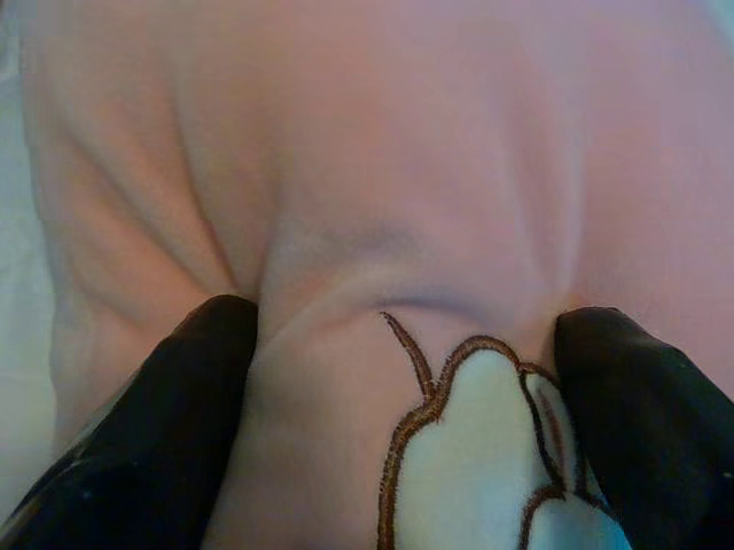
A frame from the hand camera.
Point (240, 154) sits 9cm from the camera.
The estimated depth of point (717, 464) from the camera is 6cm.
The distance between the lens and point (327, 533) is 7cm.
Point (430, 464) has a depth from the camera of 7cm.
